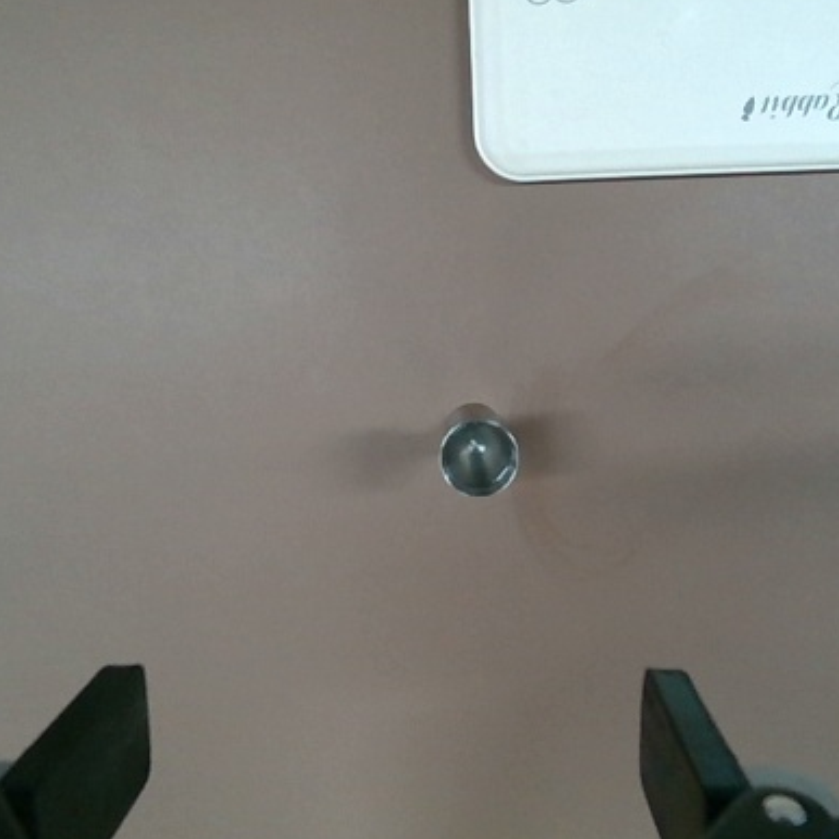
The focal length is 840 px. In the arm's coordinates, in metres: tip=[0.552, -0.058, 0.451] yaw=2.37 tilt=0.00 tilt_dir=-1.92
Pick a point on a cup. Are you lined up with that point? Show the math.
Cup: pixel (478, 458)
Going straight down, the gripper lands at: (434, 433)
Offset right in the picture ~ 0.028 m
Offset up in the picture ~ -0.001 m
Picture right, in the arm's axes = (cos(yaw), sin(yaw)) = (cos(2.37), sin(2.37)) = (-0.717, 0.697)
Picture up, in the arm's axes = (-sin(yaw), cos(yaw)) = (-0.697, -0.717)
Move = offset right * picture right + offset up * picture up = 0.028 * (-0.717, 0.697) + (-0.001) * (-0.697, -0.717) = (-0.019, 0.020) m
New position = tip + move = (0.552, -0.058) + (-0.019, 0.020) = (0.533, -0.038) m
Distance to move = sqrt((-0.019)**2 + 0.020**2) = 0.028 m
Lined up (within 0.02 m)? 0.028 >= 0.02, so no
